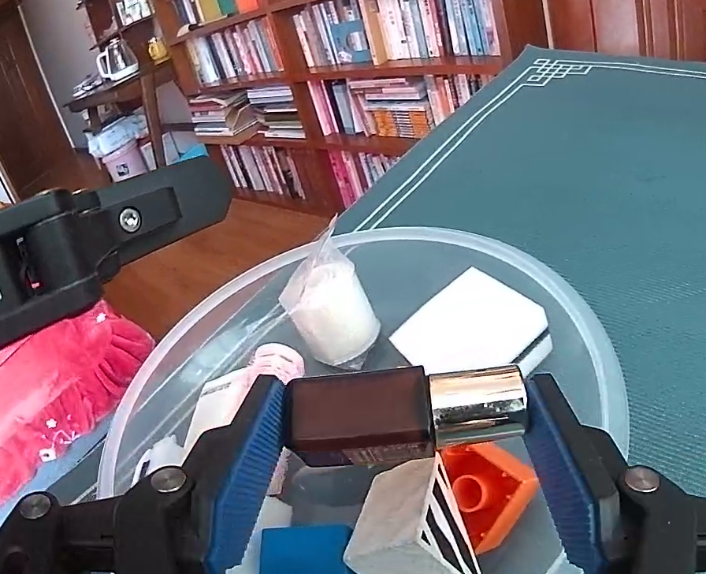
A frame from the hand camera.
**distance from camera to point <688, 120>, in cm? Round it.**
31 cm

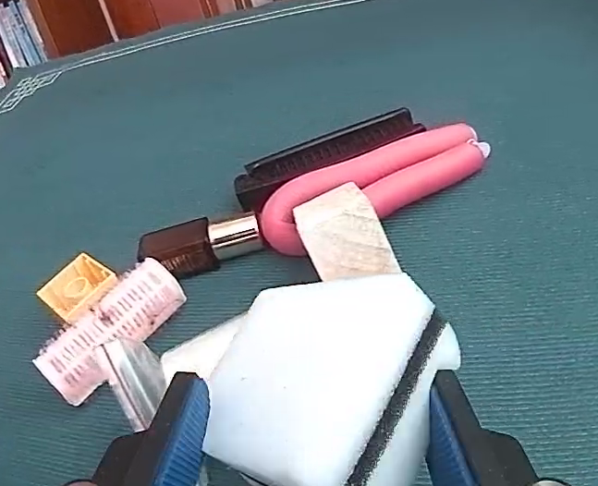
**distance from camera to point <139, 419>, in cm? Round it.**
18 cm

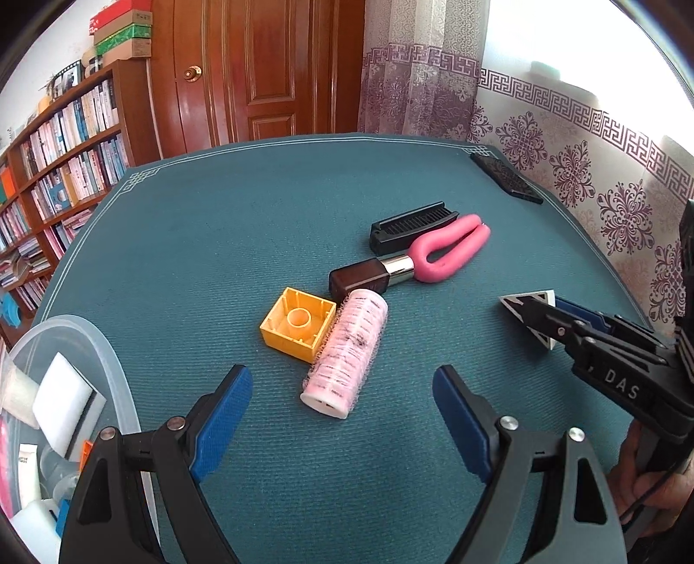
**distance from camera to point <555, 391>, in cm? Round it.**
13 cm

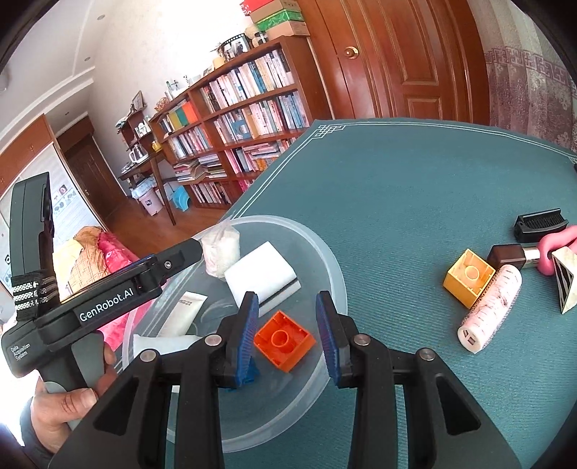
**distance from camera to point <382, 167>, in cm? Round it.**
28 cm

